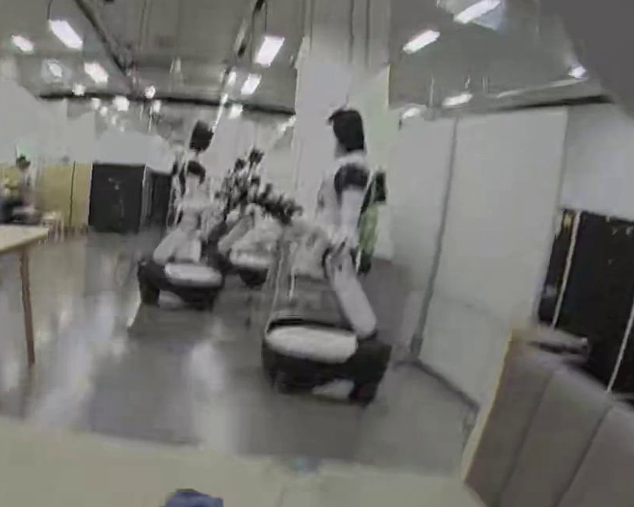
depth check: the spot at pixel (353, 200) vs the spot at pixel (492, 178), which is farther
Depth comparison of the spot at pixel (353, 200) and the spot at pixel (492, 178): the farther is the spot at pixel (492, 178).
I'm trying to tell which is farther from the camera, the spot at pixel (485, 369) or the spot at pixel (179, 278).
Looking at the spot at pixel (485, 369) and the spot at pixel (179, 278), the one further back is the spot at pixel (179, 278).
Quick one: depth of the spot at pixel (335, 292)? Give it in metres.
The spot at pixel (335, 292) lies at roughly 2.47 m from the camera.
